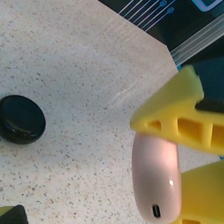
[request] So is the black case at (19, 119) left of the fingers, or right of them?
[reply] left
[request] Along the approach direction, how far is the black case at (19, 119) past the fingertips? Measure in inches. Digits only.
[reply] 5.9
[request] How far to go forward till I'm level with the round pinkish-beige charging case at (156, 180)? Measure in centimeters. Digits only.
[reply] 2.4
